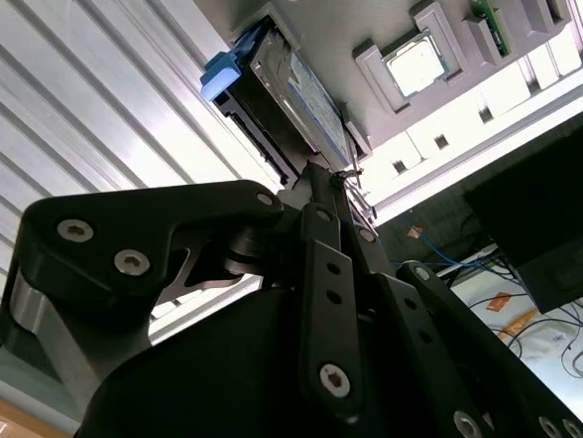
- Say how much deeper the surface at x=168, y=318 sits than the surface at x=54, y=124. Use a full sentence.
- How much farther the surface at x=168, y=318 is than the surface at x=54, y=124 from the camera: 0.125m.
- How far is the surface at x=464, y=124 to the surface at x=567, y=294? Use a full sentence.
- The distance separating the surface at x=464, y=124 and the surface at x=567, y=294 is roughly 0.959m.
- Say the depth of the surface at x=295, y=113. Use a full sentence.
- The surface at x=295, y=113 sits 0.168m from the camera.
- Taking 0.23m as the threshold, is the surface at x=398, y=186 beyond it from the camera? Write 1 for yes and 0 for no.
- 1
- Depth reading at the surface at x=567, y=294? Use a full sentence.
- From where the picture was taken, the surface at x=567, y=294 is about 1.027m away.
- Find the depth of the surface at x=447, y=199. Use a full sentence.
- The surface at x=447, y=199 sits 1.285m from the camera.
